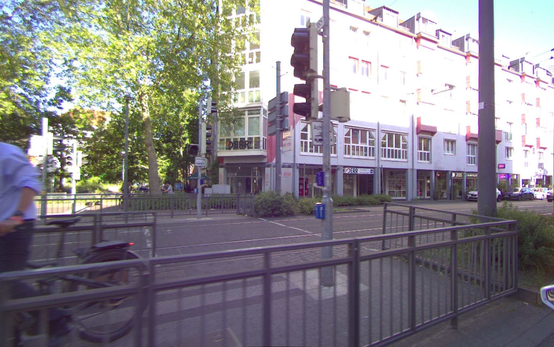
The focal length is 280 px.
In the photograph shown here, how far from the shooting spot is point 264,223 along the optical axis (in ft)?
31.4

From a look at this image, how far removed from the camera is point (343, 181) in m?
28.8

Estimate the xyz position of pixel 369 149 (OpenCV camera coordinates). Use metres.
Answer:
(8.16, -2.29, 25.65)

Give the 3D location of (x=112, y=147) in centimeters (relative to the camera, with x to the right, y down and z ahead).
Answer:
(-1480, -238, 2515)

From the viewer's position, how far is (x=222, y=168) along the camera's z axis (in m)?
22.2

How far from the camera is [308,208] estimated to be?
1263 cm

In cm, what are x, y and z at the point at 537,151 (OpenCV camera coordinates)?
(3769, -344, 4139)

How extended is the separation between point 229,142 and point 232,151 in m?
0.94

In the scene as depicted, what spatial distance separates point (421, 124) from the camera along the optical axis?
28.2 m

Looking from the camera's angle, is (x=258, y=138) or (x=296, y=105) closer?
(x=296, y=105)

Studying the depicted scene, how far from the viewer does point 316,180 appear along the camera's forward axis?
1219 inches

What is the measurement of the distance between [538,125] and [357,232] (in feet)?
157

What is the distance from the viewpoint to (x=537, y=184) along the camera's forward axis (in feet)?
155

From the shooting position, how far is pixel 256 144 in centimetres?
2019

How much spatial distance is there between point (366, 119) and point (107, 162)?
2621cm

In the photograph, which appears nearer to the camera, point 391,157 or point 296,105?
point 296,105

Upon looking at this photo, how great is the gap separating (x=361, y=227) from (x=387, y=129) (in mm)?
20210

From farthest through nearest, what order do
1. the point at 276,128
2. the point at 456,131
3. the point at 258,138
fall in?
the point at 456,131, the point at 258,138, the point at 276,128

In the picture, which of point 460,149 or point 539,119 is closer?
point 460,149

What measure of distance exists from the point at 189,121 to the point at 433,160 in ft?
96.3

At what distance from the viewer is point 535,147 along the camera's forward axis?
133ft

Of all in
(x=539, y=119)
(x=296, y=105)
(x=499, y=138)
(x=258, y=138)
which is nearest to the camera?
(x=296, y=105)

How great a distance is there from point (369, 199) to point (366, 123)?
23.2 ft
